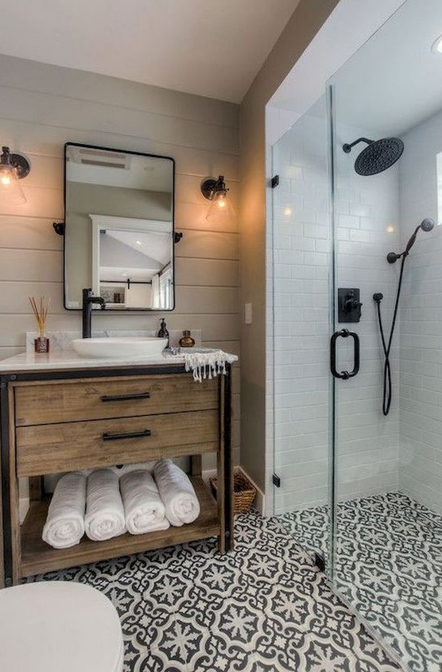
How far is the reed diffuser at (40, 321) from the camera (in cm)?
178.2
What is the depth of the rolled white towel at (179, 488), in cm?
156.5
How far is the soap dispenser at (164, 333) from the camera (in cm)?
197.6
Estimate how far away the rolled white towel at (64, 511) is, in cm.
139.6
